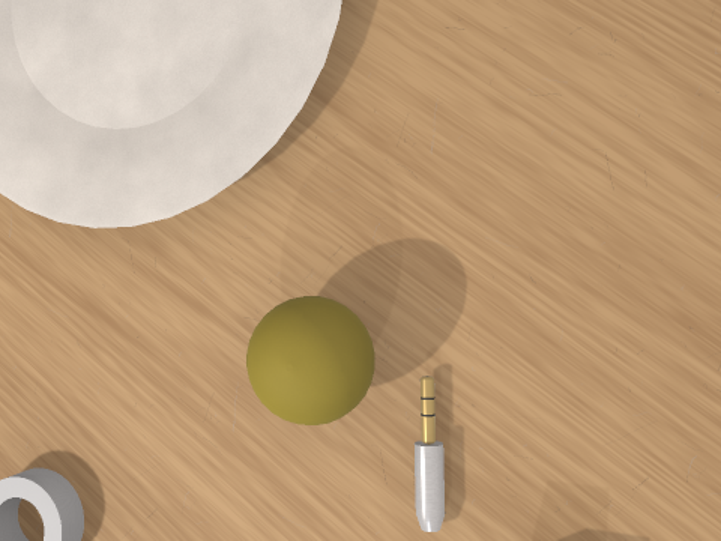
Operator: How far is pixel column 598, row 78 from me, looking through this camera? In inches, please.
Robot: That's 13.0 in.
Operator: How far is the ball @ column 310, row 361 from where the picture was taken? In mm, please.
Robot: Somewhere near 303 mm.
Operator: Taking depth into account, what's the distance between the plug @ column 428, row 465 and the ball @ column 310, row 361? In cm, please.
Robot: ~7.7 cm
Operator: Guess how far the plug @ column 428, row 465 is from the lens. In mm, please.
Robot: Roughly 334 mm from the viewpoint.
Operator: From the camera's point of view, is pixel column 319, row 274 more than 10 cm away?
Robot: yes
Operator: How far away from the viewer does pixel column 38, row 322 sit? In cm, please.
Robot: The camera is 40.0 cm from pixel column 38, row 322.
